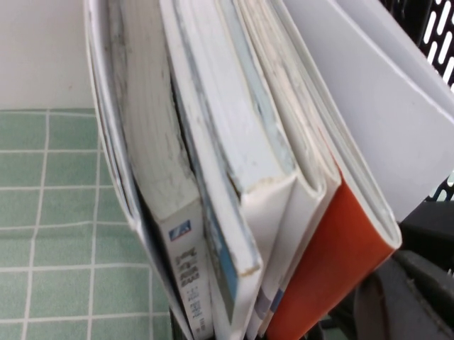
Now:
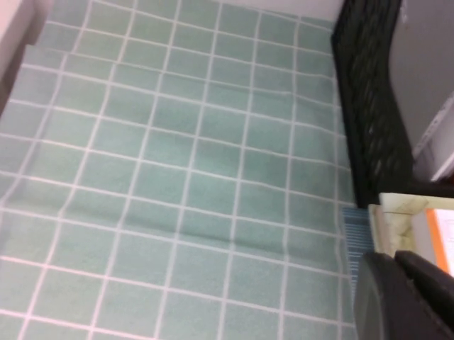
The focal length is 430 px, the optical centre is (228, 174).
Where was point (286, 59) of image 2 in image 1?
[87, 170]
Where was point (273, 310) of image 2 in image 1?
out of view
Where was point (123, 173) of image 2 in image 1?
out of view
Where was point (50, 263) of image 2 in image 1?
out of view
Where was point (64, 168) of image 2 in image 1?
out of view
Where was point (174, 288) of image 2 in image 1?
out of view
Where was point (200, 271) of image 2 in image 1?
out of view
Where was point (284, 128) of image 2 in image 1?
[81, 276]
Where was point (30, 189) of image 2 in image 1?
out of view
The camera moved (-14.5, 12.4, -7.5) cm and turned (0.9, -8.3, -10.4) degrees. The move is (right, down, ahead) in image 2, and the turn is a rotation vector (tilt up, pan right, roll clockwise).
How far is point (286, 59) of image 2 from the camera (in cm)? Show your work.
In image 1: (87, 170)
Lens distortion: small
With the camera's turn undone = (87, 170) rotated by (-0.9, 8.3, 10.4) degrees = (155, 158)
Parallax in x = 155 − 286 = -131 px
Pixels from centre = 155 − 228 = -73 px
Depth = (focal length × move right − pixels from centre × move ahead) / parallax = (430 × (-14.5) − (-73) × (-7.5)) / (-131) = (-6235 − 547.5) / (-131) = -6782.5 / (-131) = 51.8 cm
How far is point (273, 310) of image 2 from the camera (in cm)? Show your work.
In image 1: out of view, so can't triangulate
Estimated depth ≈ 36.0 cm
